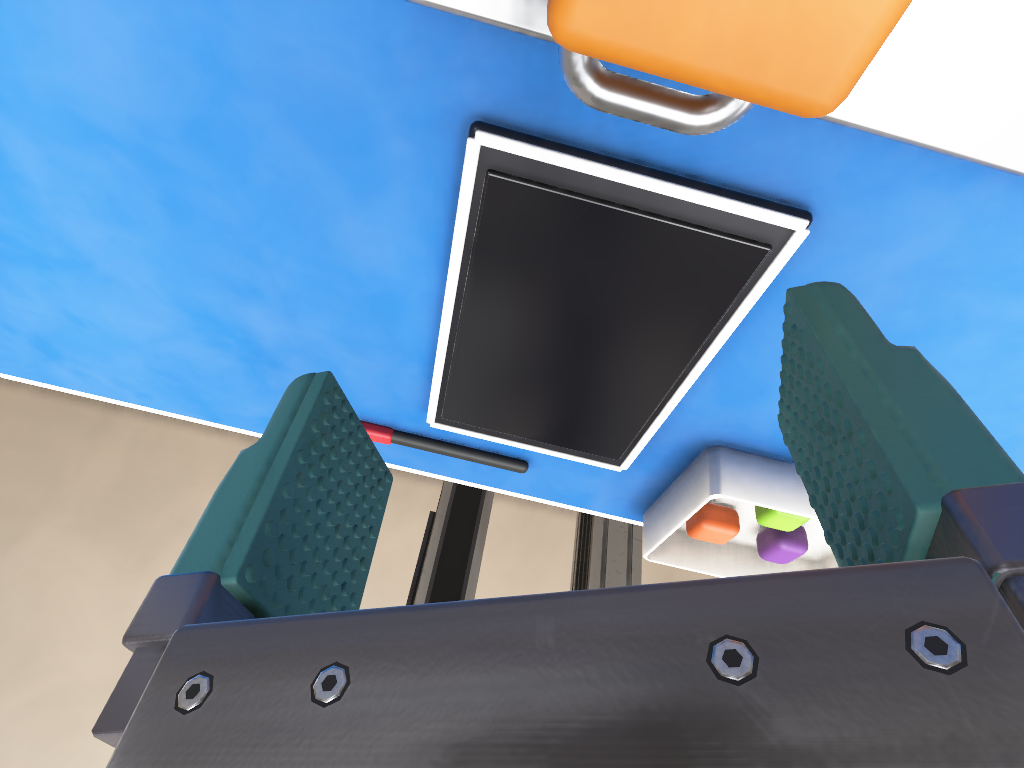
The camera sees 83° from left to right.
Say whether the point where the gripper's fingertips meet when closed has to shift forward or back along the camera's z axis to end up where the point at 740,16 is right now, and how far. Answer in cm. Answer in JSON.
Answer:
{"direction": "back", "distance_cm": 4.8}

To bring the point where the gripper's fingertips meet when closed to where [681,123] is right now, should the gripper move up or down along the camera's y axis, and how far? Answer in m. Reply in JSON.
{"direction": "up", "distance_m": 0.059}

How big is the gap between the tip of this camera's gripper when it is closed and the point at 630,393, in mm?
176

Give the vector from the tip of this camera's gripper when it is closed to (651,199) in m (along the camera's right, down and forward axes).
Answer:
(0.041, -0.071, 0.082)

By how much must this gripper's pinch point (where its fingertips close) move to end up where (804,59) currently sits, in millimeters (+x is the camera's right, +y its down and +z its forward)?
(33, -51, -45)

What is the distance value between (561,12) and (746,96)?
0.105ft

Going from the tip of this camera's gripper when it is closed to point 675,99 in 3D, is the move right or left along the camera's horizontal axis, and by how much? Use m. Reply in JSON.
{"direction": "right", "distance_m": 0.024}

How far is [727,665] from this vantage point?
0.183 feet

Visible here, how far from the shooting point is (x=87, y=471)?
1.815 meters

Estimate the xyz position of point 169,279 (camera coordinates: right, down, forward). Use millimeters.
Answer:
(-178, -54, 300)

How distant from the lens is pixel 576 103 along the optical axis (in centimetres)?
19.6

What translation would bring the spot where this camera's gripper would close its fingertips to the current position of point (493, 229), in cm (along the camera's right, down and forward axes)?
(-1.8, -6.5, 9.9)

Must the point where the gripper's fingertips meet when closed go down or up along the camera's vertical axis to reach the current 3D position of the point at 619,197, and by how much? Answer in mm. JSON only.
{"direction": "up", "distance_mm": 72}

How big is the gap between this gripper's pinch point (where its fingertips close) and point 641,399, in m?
0.181

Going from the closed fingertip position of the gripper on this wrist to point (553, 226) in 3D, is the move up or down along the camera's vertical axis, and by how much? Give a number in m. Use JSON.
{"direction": "up", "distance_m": 0.064}

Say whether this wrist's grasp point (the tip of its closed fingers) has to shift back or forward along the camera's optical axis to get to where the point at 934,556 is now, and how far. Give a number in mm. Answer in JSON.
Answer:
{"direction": "back", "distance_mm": 57}

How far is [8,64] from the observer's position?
0.711 feet

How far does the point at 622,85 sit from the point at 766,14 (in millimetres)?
44

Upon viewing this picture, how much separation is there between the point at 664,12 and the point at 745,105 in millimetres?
45

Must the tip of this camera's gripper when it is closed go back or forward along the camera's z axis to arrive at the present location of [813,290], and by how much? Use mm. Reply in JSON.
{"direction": "back", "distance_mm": 25}
